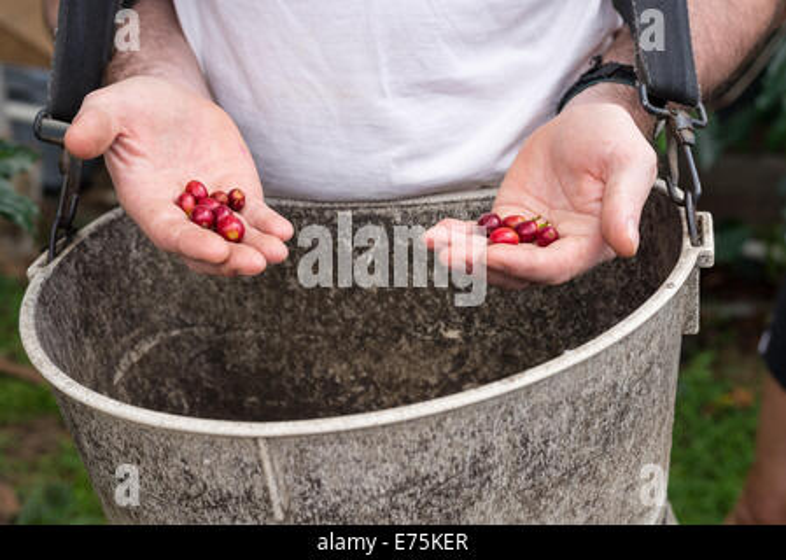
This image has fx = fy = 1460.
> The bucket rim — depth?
77.5 cm
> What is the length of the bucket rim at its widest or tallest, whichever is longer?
37.0 cm
